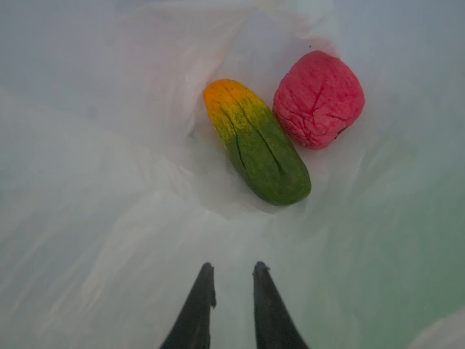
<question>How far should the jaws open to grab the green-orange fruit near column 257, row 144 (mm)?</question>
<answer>49 mm</answer>
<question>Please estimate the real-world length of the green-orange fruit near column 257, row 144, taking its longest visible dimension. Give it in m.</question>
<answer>0.123 m</answer>
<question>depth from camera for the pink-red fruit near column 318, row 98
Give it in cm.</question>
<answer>16.4 cm</answer>
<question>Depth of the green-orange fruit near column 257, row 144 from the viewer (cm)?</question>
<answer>17.3 cm</answer>
